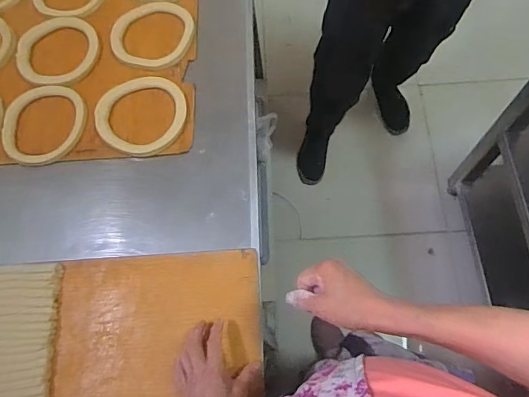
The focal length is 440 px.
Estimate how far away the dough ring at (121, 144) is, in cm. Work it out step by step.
Endpoints: (93, 116), (187, 116)
True size ≈ 16.9 cm
Apparent size = 187 - 93 = 94 px
Distance = focal length × true size / apparent size = 440 × 16.9 / 94 = 79.1 cm
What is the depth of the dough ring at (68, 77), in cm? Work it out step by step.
Endpoints: (16, 51), (99, 51)
True size ≈ 16.4 cm
Apparent size = 99 - 16 = 83 px
Distance = focal length × true size / apparent size = 440 × 16.4 / 83 = 86.9 cm
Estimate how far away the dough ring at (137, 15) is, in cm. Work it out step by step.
Endpoints: (109, 35), (194, 35)
True size ≈ 16.3 cm
Apparent size = 194 - 109 = 85 px
Distance = focal length × true size / apparent size = 440 × 16.3 / 85 = 84.4 cm
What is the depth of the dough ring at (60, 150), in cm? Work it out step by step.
Endpoints: (2, 125), (84, 125)
True size ≈ 15.0 cm
Apparent size = 84 - 2 = 82 px
Distance = focal length × true size / apparent size = 440 × 15.0 / 82 = 80.5 cm
